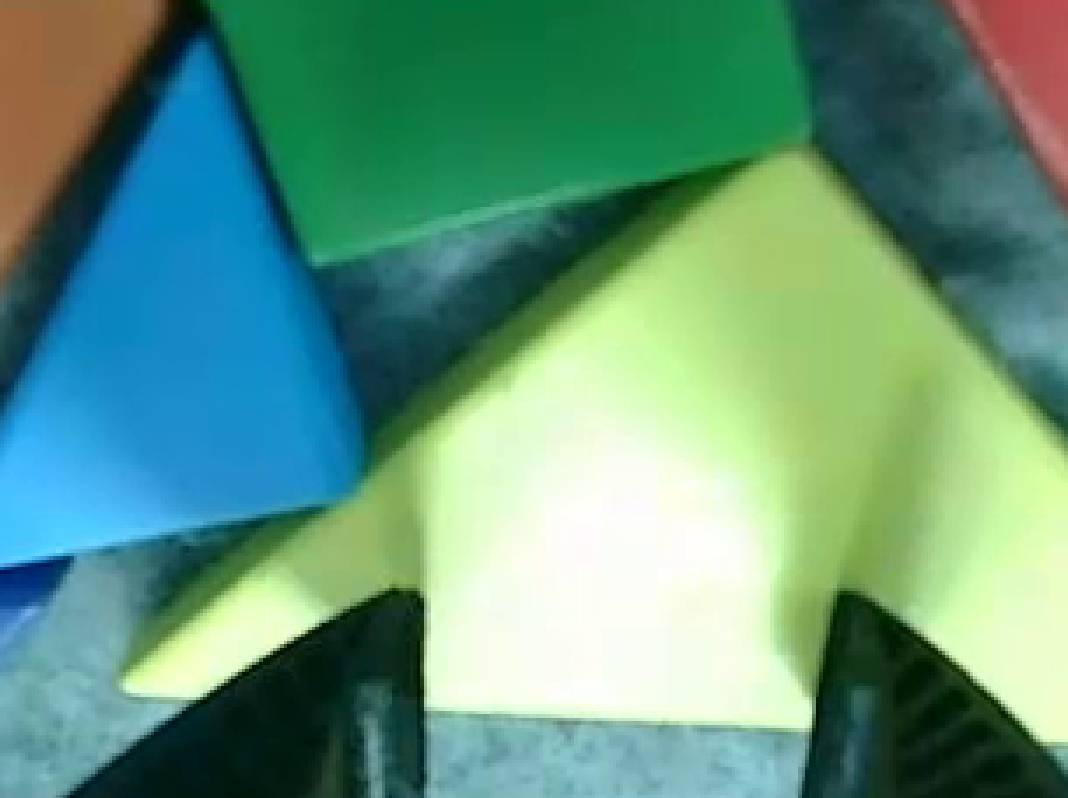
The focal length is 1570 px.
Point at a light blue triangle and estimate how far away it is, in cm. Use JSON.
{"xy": [183, 400], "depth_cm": 12.0}
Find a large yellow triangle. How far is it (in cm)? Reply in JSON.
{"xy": [744, 418], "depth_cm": 12.2}
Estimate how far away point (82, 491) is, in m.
0.125
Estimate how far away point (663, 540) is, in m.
0.129
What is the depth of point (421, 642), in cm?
12.2
